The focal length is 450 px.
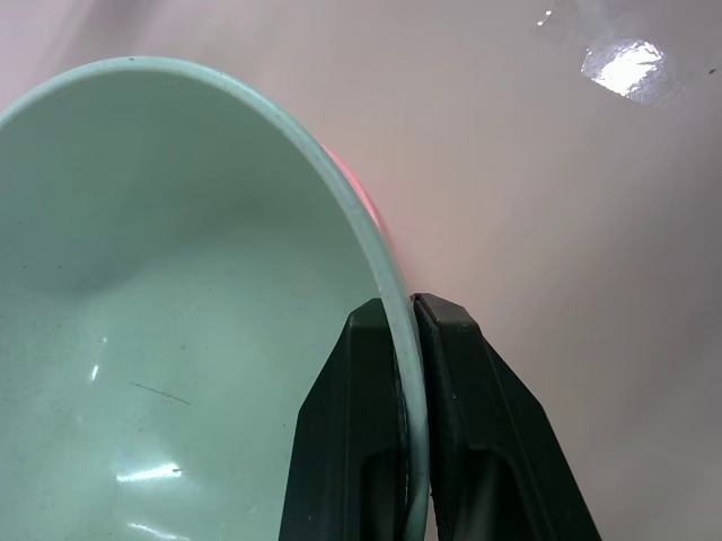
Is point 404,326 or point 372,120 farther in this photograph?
point 372,120

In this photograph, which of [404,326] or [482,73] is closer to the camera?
[404,326]

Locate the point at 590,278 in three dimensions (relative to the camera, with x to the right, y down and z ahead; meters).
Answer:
(0.084, 0.002, 0.163)

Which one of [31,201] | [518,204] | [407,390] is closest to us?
[407,390]

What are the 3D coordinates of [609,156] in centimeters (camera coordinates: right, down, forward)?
(9.2, -4.3, 16.3)

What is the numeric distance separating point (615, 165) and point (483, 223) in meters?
0.052

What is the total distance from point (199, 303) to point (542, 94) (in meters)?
0.151

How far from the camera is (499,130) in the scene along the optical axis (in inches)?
7.13

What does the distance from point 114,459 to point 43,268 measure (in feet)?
0.204

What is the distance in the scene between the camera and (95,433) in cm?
13.7

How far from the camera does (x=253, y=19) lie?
24.5 cm

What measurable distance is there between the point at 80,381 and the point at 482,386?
0.429 feet

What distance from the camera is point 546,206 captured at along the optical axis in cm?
17.1

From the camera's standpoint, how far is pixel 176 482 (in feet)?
0.424

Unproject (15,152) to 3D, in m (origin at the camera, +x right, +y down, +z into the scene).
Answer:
(-0.085, -0.030, 0.107)

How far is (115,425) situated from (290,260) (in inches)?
3.18

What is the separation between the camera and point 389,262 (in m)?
0.074

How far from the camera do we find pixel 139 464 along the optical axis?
0.437ft

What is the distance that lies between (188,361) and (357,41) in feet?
0.556

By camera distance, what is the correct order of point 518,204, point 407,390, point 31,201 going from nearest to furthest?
point 407,390 < point 31,201 < point 518,204

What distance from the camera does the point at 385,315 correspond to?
0.249 feet

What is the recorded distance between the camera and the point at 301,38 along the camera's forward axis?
0.751 ft
